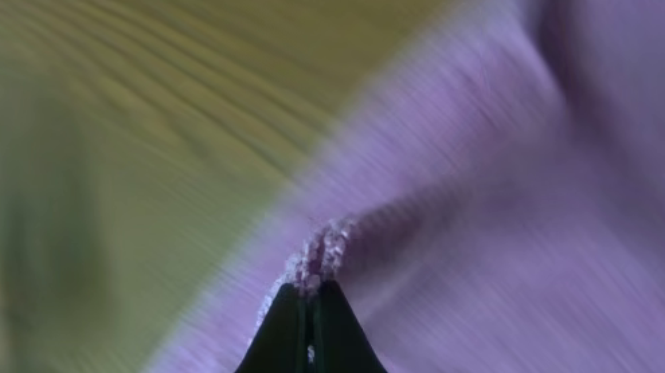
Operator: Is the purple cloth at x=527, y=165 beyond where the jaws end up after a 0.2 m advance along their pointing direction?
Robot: No
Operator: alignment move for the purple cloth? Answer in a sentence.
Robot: The alignment correction needed for the purple cloth in the tool frame is 0.081 m right and 0.003 m up.
